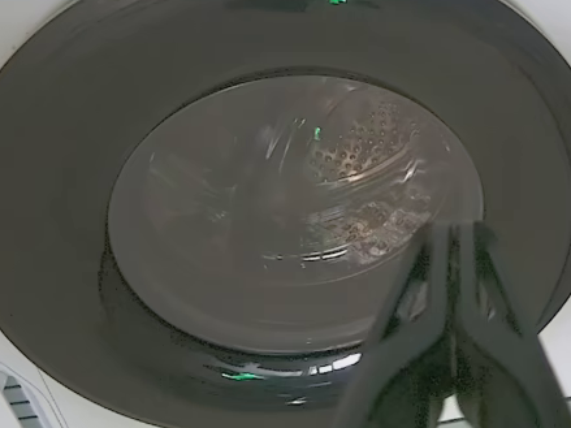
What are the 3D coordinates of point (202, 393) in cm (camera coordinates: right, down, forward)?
(-6.7, 15.1, 60.6)

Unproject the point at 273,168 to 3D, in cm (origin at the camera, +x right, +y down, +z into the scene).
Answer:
(-0.9, -3.6, 51.2)

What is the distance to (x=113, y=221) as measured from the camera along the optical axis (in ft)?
1.68

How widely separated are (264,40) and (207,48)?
0.04 m

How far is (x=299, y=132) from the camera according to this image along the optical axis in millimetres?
488

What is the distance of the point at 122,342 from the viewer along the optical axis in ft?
1.84

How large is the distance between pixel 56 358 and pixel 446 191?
0.32 metres

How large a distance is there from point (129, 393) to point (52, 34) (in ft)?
0.99

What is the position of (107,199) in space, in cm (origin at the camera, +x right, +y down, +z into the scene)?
(-11.9, -1.2, 48.4)

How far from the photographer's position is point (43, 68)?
42.5 cm

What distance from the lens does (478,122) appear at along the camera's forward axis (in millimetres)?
446

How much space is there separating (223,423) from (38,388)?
16.2 cm

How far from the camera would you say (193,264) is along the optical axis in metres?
0.56

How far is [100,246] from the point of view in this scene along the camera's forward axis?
1.661ft

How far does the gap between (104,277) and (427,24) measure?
307 mm

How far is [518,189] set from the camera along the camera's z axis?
48.9cm

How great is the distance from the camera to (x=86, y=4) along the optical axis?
1.310 feet

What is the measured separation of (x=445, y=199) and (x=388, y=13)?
0.19 meters
